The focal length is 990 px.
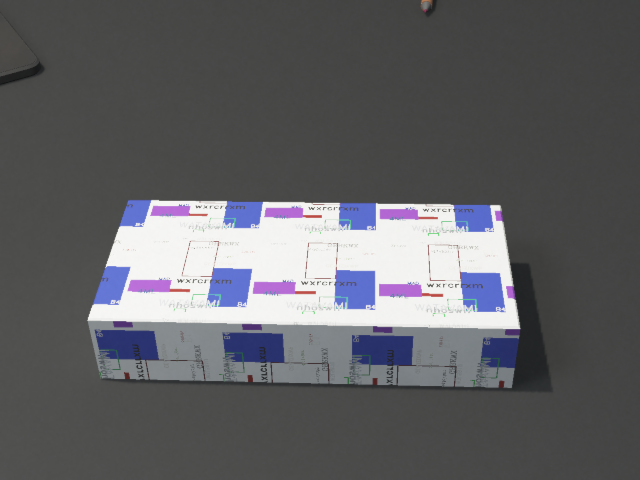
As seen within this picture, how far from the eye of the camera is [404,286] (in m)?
0.423

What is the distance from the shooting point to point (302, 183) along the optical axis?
1.796 feet

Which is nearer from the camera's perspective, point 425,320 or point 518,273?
point 425,320

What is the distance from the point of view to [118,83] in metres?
0.639

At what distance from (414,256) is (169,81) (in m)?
0.269

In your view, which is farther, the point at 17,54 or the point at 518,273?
the point at 17,54

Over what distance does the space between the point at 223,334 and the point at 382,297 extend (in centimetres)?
6.9

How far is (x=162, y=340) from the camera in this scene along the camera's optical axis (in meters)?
0.416

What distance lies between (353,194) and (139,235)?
0.133 m

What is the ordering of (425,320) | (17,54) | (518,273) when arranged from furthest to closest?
(17,54) → (518,273) → (425,320)

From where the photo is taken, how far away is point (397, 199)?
0.534m

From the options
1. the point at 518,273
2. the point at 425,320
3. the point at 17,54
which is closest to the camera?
the point at 425,320

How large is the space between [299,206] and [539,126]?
0.628 ft

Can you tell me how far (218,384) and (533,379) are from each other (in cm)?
13.7

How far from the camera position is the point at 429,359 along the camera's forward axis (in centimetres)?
41.6

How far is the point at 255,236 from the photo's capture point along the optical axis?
45.2 cm

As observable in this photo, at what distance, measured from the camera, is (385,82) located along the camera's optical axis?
2.080ft

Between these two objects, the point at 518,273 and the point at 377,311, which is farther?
the point at 518,273

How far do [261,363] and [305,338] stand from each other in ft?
0.081

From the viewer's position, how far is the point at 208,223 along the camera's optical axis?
46.0 cm

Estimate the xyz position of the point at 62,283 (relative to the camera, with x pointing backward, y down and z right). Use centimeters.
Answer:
(-48.4, 2.1, -12.6)

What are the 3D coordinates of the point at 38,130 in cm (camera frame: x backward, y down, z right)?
(-59.6, -6.6, -17.0)

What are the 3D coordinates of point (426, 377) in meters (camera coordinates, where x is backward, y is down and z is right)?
(-0.422, 0.059, 0.045)
